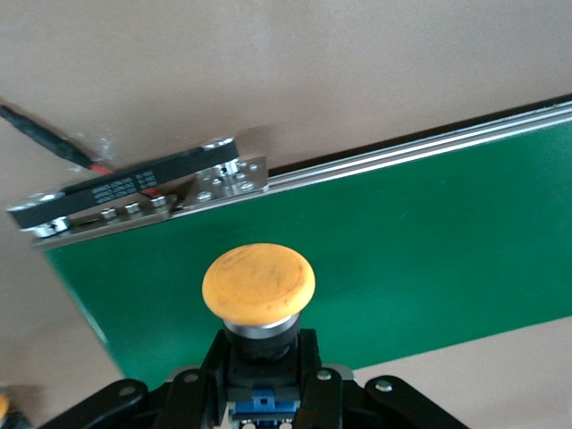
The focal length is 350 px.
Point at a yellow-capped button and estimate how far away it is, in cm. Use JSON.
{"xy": [261, 283], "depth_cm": 11.7}
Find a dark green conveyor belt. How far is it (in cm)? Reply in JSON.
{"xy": [433, 252], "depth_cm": 21.2}
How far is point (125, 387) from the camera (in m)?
0.11
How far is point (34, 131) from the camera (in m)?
0.22
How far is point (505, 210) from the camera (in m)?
0.20
